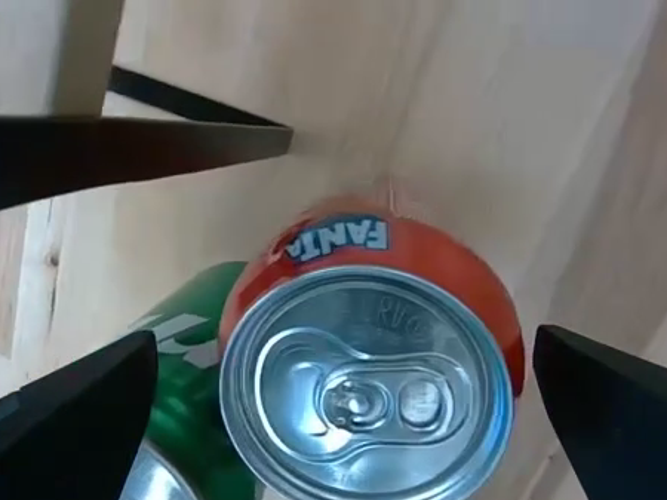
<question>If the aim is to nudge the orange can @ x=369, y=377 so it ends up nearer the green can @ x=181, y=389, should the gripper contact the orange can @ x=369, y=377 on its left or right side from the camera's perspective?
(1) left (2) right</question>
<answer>(2) right</answer>
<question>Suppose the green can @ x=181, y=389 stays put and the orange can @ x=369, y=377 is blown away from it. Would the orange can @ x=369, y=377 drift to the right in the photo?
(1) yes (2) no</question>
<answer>(1) yes</answer>
